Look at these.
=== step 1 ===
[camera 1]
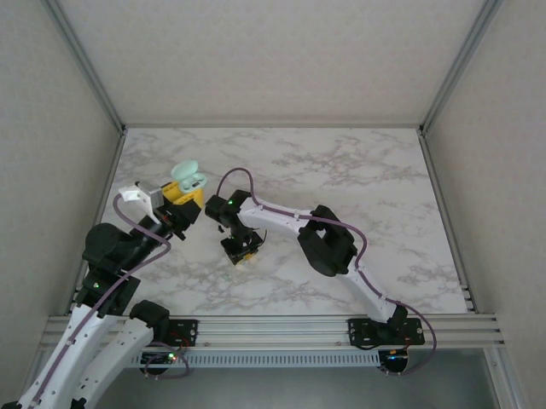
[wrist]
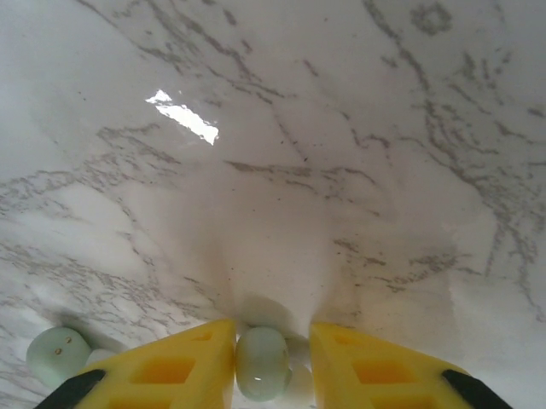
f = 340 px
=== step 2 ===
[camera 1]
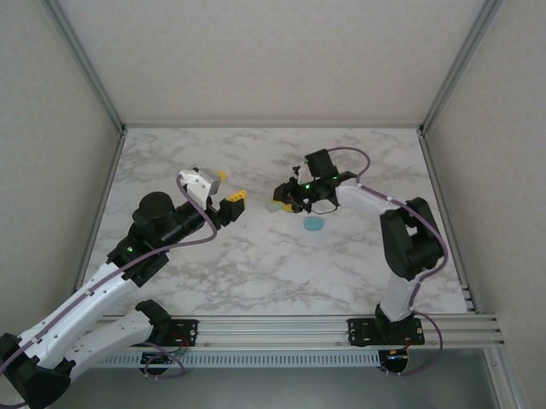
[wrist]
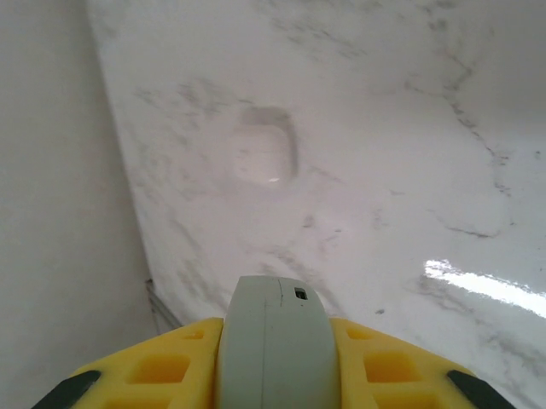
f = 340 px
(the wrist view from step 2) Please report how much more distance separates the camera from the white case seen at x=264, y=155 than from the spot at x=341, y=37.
1.9 in

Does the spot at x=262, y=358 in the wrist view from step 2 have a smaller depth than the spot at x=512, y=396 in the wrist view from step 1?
yes

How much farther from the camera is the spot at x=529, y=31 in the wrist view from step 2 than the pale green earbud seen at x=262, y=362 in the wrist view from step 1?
1.1 in

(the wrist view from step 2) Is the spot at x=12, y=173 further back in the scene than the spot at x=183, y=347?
yes

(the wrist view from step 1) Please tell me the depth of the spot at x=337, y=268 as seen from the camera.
3.1 in

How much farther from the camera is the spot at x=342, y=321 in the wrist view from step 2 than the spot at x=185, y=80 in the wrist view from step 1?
1.0 in

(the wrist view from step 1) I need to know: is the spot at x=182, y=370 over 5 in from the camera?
no

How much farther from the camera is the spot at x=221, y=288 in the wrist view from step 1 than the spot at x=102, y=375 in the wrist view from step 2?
1.0 in

